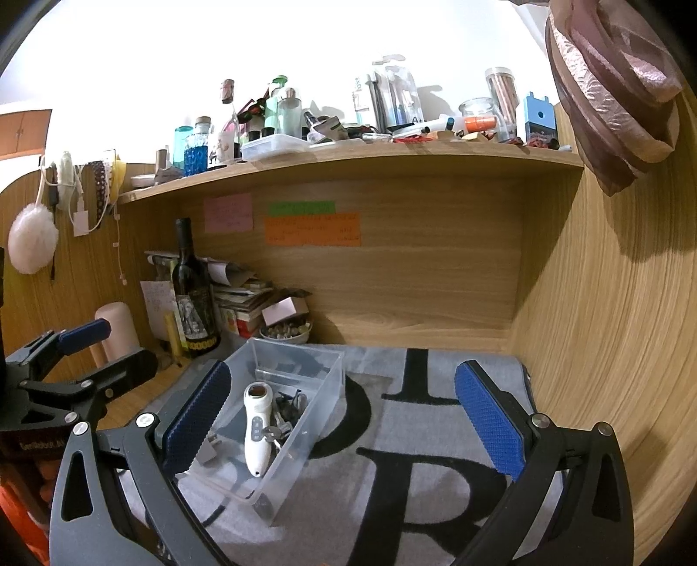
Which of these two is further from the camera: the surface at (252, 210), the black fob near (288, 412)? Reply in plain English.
That would be the surface at (252, 210).
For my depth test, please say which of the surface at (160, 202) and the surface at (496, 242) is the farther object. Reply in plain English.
My answer is the surface at (160, 202).
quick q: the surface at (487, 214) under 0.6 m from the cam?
yes
